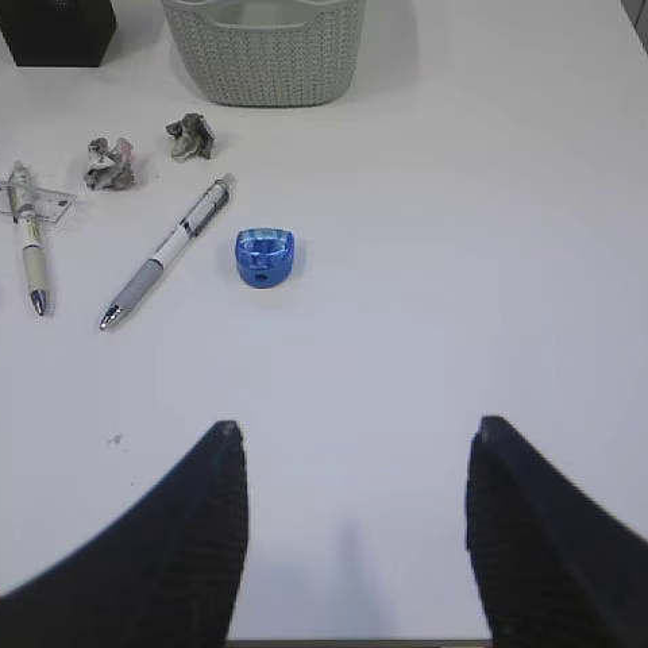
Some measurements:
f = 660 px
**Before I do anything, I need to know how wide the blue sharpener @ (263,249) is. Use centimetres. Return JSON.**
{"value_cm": 3.5}

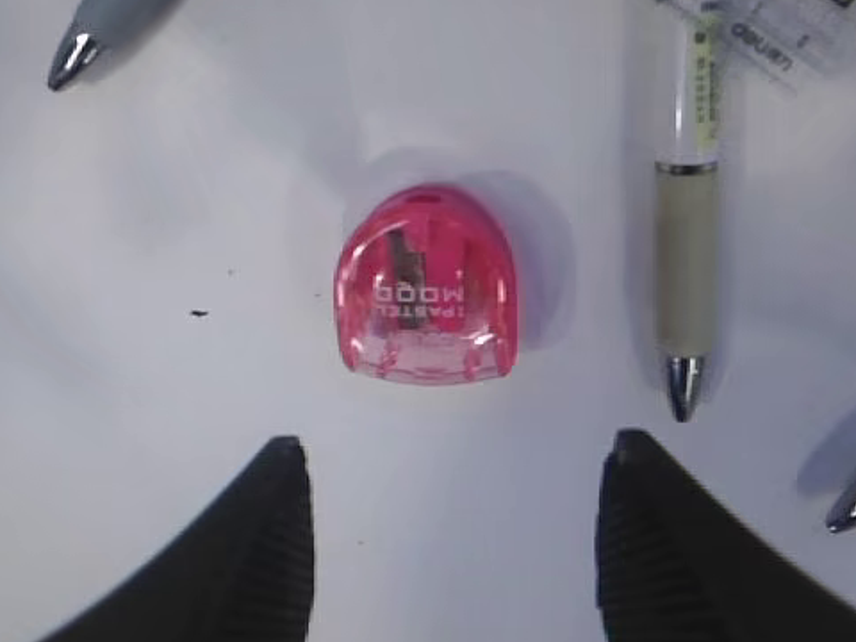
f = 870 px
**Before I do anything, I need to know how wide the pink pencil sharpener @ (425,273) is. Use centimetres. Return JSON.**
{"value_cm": 3.7}

